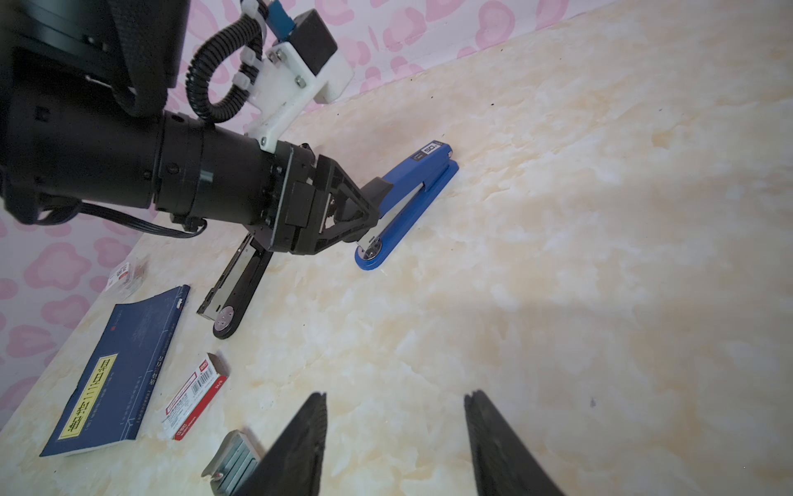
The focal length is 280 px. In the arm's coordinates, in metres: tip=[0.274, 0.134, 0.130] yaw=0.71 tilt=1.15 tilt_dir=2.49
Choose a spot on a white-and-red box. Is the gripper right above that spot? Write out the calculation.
White-and-red box: at (194, 397)
Going straight down, the gripper lands at: (469, 436)
Offset right in the picture ≈ -0.274 m
Offset up in the picture ≈ 0.042 m
Picture right, in the arm's axes = (cos(yaw), sin(yaw)) = (cos(0.71), sin(0.71)) = (0.758, 0.652)
Picture up, in the arm's axes = (-sin(yaw), cos(yaw)) = (-0.652, 0.758)
Move = offset right × picture right + offset up × picture up = -0.274 × (0.758, 0.652) + 0.042 × (-0.652, 0.758) = (-0.235, -0.147) m
Target = tip + move = (0.274, 0.134) + (-0.235, -0.147) = (0.039, -0.013) m
Distance to move = √((-0.235)² + (-0.147)²) = 0.277 m
Lined up (within 0.02 m)? 0.277 ≥ 0.02, so no
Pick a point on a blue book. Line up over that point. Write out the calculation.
Blue book: at (105, 407)
Going straight down, the gripper lands at: (469, 436)
Offset right in the picture ≈ -0.430 m
Offset up in the picture ≈ 0.043 m
Picture right, in the arm's axes = (cos(yaw), sin(yaw)) = (cos(0.71), sin(0.71)) = (0.758, 0.652)
Picture up, in the arm's axes = (-sin(yaw), cos(yaw)) = (-0.652, 0.758)
Move = offset right × picture right + offset up × picture up = -0.430 × (0.758, 0.652) + 0.043 × (-0.652, 0.758) = (-0.354, -0.248) m
Target = tip + move = (0.274, 0.134) + (-0.354, -0.248) = (-0.080, -0.114) m
Distance to move = √((-0.354)² + (-0.248)²) = 0.432 m
Lined up before moving (within 0.02 m)? 0.432 ≥ 0.02, so no
